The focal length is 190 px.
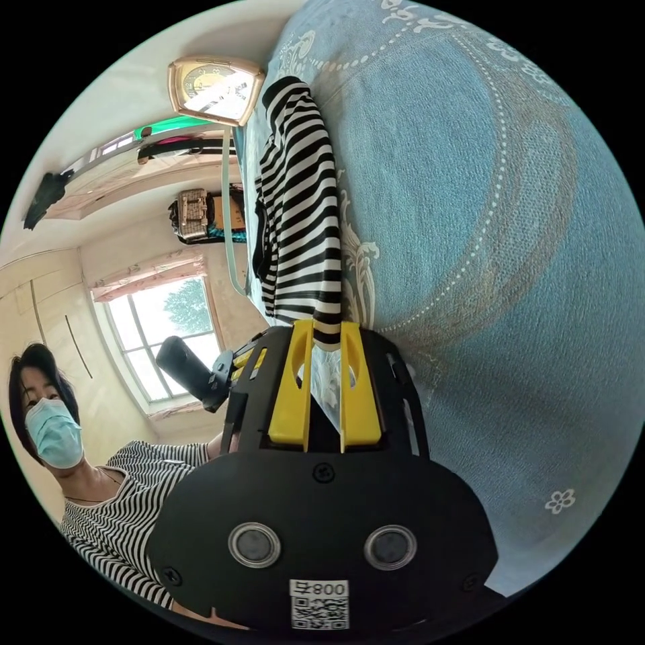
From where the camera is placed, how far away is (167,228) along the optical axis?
2.148 metres

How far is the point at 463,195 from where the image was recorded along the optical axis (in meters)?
0.067

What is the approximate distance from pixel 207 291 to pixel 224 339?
103.1 centimetres

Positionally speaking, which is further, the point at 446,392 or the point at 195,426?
the point at 195,426

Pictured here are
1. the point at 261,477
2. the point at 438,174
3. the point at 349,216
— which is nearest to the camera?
the point at 261,477

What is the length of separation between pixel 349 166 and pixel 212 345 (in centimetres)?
425.1

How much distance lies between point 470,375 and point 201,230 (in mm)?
2631

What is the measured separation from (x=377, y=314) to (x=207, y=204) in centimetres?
265.6

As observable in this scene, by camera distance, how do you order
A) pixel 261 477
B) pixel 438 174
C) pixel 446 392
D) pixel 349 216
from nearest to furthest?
pixel 261 477, pixel 438 174, pixel 446 392, pixel 349 216

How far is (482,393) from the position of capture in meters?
0.081

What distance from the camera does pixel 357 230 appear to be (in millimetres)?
150

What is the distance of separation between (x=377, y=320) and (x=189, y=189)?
2701mm

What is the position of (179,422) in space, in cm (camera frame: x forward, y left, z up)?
(316.9, 330.9, -218.0)

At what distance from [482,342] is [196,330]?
4199mm

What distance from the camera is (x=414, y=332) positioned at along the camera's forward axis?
0.123 m

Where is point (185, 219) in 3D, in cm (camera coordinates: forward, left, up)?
(163.6, 164.8, 126.5)

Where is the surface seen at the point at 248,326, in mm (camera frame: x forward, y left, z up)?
(3606, 1527, 12)

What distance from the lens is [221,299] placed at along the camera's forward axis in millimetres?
3136

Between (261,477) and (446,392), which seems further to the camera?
(446,392)

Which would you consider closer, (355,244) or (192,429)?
(355,244)

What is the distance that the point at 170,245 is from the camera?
7.562ft

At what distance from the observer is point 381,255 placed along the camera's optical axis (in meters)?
0.135

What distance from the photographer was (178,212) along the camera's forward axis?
1.620 m
